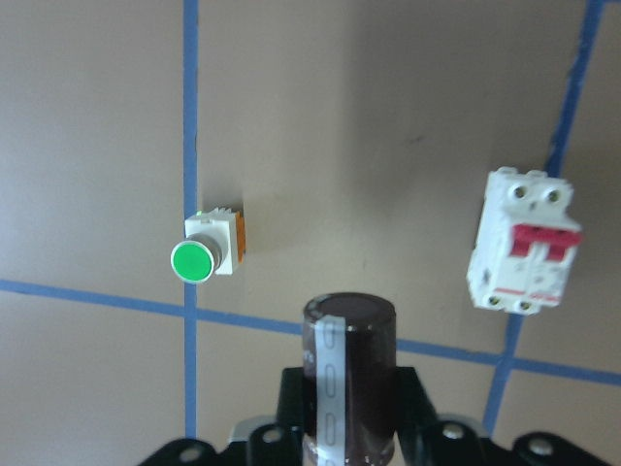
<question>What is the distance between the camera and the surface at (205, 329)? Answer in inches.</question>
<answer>Looks like 13.2 inches.</answer>
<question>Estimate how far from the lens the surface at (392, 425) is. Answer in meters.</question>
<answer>I'd estimate 0.143 meters.</answer>
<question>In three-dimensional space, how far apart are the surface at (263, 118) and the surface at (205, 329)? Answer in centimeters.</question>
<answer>Best guess: 16.1 centimeters.</answer>
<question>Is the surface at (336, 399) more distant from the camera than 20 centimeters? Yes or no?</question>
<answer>no</answer>
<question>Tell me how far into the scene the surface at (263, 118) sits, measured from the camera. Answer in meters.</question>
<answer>0.281 meters.</answer>
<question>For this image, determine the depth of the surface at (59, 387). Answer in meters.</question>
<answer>The depth is 0.373 meters.</answer>
